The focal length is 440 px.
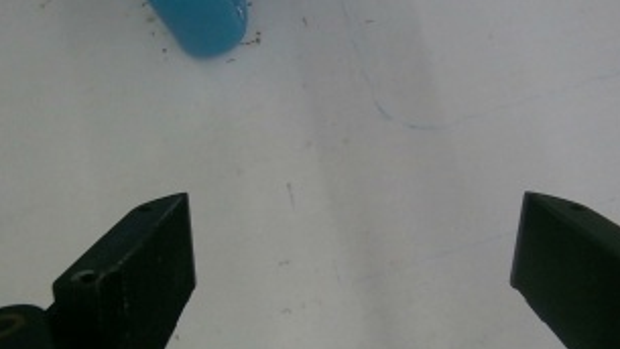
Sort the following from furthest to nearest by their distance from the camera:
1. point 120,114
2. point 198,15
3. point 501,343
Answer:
point 120,114 > point 501,343 > point 198,15

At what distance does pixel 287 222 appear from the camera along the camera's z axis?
257 millimetres

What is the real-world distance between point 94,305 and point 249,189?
196mm

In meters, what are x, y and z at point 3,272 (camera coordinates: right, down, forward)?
(-0.180, 0.058, 0.256)

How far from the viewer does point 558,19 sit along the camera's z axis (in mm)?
272

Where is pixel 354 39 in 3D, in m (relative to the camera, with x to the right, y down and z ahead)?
(0.027, -0.082, 0.272)

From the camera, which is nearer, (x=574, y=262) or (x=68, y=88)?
(x=574, y=262)

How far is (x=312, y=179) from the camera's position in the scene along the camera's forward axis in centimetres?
26.0

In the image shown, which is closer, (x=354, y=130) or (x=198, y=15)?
(x=198, y=15)

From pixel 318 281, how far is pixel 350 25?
6.11 inches

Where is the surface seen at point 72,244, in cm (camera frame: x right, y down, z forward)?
(-14.0, 4.1, 25.8)

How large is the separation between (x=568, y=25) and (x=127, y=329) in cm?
29.8

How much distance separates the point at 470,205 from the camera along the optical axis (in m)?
0.26

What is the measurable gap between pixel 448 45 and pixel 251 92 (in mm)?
123

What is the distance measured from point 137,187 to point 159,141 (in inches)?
1.21

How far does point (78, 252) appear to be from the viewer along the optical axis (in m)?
0.26

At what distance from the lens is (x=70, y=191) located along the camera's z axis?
262 mm

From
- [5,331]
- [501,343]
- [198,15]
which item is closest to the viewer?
[5,331]

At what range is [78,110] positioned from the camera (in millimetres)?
269

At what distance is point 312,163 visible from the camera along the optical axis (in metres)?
0.26

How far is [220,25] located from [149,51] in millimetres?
66

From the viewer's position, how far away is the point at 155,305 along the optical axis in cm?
7.9

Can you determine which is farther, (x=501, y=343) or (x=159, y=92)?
(x=159, y=92)
